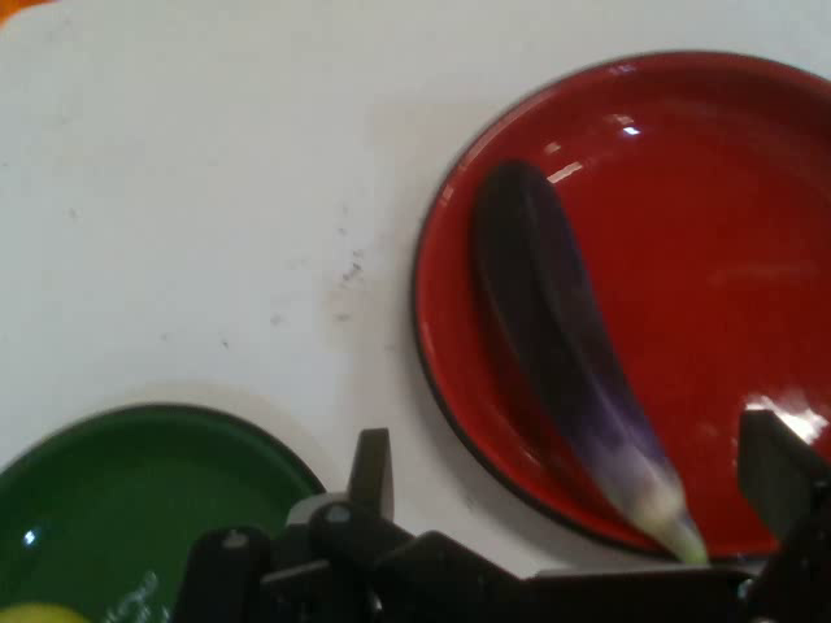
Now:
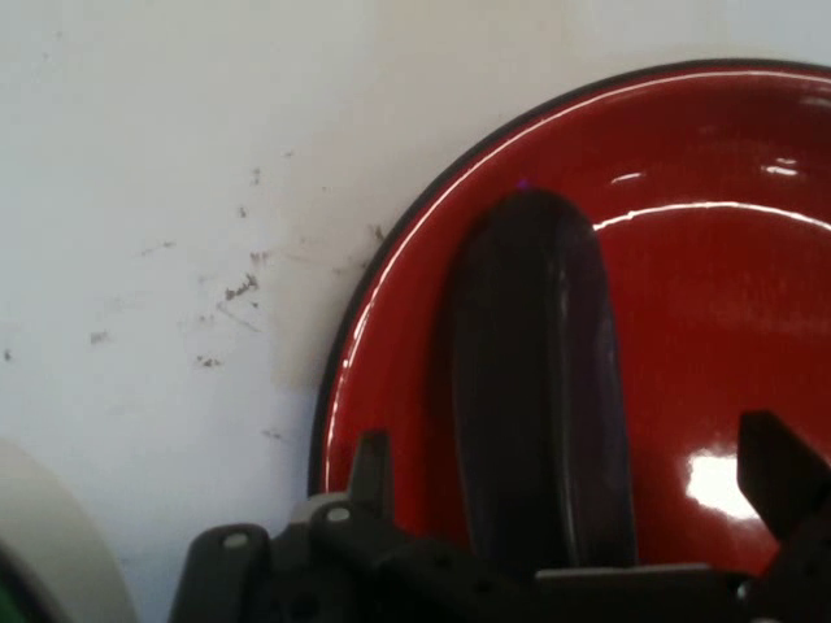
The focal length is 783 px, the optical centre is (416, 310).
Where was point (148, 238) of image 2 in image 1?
[291, 259]
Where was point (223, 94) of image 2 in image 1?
[317, 171]
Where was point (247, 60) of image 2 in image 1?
[326, 150]
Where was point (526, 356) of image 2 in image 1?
[516, 243]
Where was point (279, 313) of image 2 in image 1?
[376, 281]
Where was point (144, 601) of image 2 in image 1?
[335, 453]
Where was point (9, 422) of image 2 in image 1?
[234, 377]
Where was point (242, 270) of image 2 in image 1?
[350, 262]
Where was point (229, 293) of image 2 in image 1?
[345, 277]
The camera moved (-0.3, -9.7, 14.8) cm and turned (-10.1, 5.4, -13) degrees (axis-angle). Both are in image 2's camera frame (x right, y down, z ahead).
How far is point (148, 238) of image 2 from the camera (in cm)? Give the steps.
Same point in image 1: (291, 259)
Lens distortion: small
With the camera's turn undone = (291, 259) rotated by (10.1, -5.4, 13) degrees = (241, 79)
Shift in y = 79 - 238 = -159 px
Pixels from centre = 79 - 310 = -231 px
Depth = (focal length · move down - pixels from centre · move ahead) / shift = (783 · (-9.7) - (-231) · 14.8) / (-159) = (-7595.1 - (-3418.8)) / (-159) = -4176.3 / (-159) = 26.3 cm
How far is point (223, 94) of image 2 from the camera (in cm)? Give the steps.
Same point in image 1: (317, 171)
Lens distortion: small
With the camera's turn undone = (317, 171) rotated by (10.1, -5.4, 13) degrees = (287, -9)
Shift in y = -9 - 94 = -103 px
Pixels from centre = -9 - 310 = -319 px
Depth = (focal length · move down - pixels from centre · move ahead) / shift = (783 · (-9.7) - (-319) · 14.8) / (-103) = (-7595.1 - (-4721.2)) / (-103) = -2873.9 / (-103) = 27.9 cm
